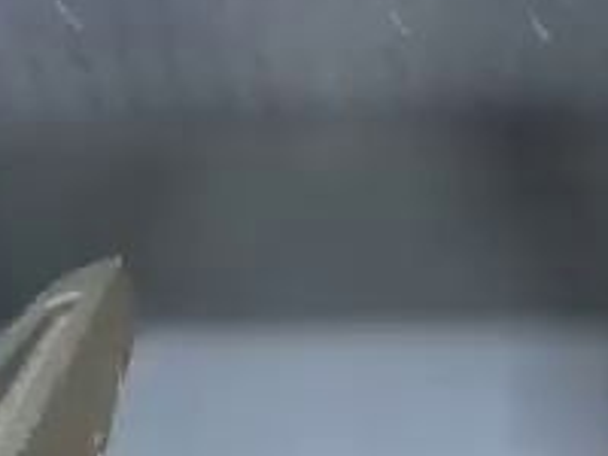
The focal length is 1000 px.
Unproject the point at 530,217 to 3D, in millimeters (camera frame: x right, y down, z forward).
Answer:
(121, -5, 519)

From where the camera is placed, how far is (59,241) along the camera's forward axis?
53.0 cm

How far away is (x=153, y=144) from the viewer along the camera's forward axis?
0.571 m

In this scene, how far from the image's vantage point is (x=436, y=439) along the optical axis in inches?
17.15

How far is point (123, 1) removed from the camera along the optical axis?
53.6 cm

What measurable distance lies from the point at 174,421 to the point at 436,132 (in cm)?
22.0

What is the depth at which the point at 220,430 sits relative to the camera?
0.447 m

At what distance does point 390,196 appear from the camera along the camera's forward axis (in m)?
0.535

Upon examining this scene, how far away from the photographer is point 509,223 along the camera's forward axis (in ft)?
1.695

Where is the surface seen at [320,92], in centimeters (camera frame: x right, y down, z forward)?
(1.2, -7.2, 55.6)

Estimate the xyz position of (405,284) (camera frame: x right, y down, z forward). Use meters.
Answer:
(0.052, 0.029, 0.496)

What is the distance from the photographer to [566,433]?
0.433 m

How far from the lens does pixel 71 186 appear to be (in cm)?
55.5
